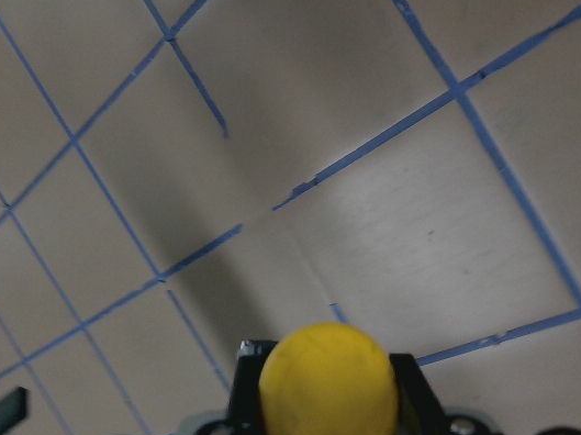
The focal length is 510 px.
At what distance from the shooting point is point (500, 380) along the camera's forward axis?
55.2 cm

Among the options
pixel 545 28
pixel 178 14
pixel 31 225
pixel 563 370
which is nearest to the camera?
pixel 545 28

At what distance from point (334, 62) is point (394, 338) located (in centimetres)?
31.9

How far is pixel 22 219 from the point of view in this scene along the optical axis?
34.33 inches

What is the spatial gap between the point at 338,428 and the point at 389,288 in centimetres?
45.5

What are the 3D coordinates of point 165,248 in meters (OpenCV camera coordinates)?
(-0.178, 0.044, 0.728)

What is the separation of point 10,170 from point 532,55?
78.9cm

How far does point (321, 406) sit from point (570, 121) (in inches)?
15.88

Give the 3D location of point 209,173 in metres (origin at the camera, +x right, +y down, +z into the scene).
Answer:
(-0.103, -0.056, 0.643)

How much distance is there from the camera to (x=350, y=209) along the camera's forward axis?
56.6 cm

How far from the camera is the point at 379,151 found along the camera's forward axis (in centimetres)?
52.7

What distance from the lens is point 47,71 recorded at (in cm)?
72.1

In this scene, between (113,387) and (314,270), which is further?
(113,387)

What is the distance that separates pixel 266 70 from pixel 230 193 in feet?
0.54

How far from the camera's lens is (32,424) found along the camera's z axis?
3.658 ft

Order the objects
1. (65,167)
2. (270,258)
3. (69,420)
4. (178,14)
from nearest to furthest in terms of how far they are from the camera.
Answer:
1. (178,14)
2. (270,258)
3. (65,167)
4. (69,420)

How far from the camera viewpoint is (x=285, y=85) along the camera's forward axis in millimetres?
552

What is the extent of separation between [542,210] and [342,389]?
405mm

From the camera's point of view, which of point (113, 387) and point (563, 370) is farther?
point (113, 387)

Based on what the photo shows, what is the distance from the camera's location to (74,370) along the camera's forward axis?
957 mm

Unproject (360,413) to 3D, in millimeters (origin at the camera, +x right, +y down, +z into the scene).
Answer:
(18, 51, 134)

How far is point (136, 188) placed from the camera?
2.348ft

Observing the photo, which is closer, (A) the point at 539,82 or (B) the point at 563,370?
(A) the point at 539,82
